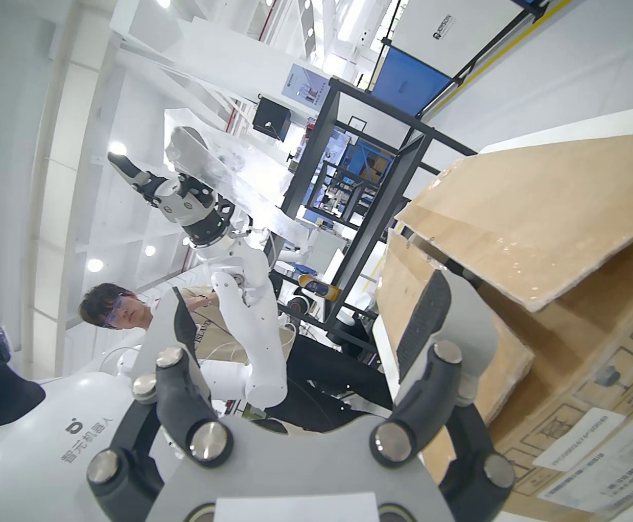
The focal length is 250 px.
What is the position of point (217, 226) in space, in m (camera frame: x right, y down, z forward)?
(-0.150, -0.048, 0.367)

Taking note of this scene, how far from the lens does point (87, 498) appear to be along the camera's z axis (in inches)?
9.98

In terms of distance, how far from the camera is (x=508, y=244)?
14.4 centimetres

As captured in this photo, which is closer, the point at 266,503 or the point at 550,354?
the point at 266,503

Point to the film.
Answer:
[234, 171]

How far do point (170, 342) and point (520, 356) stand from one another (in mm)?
152

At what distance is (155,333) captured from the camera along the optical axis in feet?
0.294

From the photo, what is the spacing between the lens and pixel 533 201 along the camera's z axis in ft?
0.485

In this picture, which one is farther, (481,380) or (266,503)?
(481,380)

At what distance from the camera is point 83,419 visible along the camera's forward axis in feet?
1.050

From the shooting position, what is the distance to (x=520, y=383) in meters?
0.131

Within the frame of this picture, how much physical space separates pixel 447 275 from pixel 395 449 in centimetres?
6.3

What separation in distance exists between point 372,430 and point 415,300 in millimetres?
216

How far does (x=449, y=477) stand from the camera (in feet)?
0.198

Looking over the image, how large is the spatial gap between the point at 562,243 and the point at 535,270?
0.018m

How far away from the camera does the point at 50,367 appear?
2643mm

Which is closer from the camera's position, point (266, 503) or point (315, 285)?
point (266, 503)

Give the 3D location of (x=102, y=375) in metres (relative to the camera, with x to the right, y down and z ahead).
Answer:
(-0.378, 0.204, 0.411)
